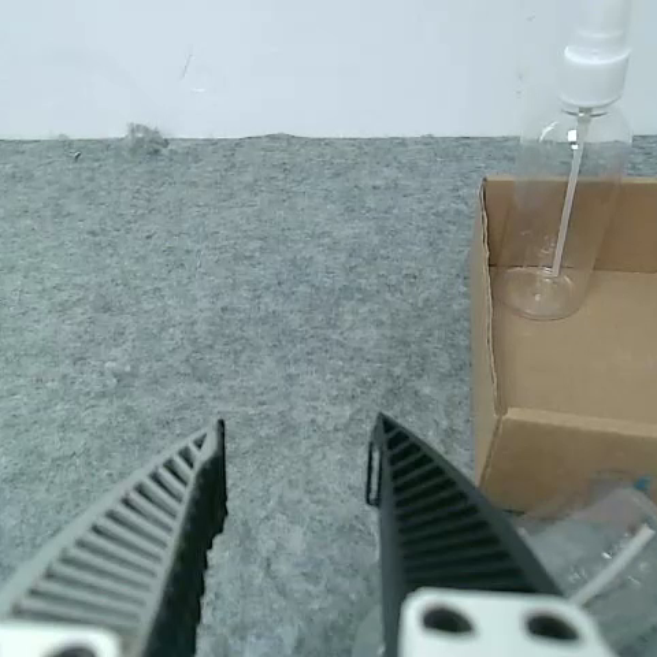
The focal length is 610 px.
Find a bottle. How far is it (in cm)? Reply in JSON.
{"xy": [572, 158], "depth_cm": 22.5}
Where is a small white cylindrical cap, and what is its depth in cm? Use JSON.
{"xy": [597, 54], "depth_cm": 21.0}
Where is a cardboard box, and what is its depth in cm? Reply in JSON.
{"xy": [617, 389], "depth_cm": 23.2}
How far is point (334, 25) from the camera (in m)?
0.380
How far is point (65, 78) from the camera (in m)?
0.413
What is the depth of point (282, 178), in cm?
33.0
